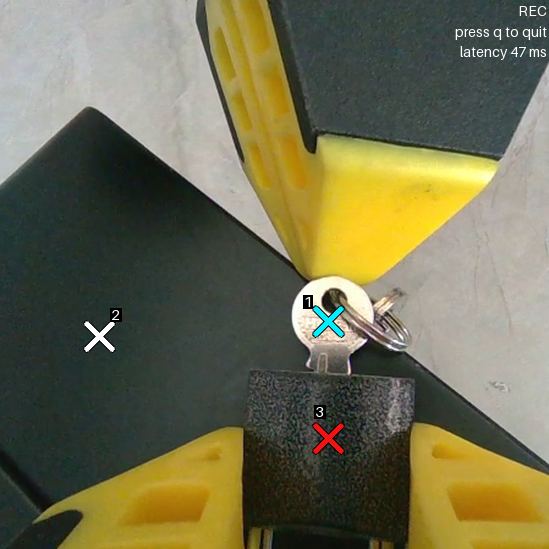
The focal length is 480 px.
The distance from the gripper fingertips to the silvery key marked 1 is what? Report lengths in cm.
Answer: approximately 2.7 cm
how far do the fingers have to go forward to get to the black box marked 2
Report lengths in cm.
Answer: approximately 1.9 cm
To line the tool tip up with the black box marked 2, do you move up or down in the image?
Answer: up
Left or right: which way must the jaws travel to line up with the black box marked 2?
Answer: left
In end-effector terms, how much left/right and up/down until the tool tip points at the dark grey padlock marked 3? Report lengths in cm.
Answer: right by 0.0 cm, then up by 1.0 cm
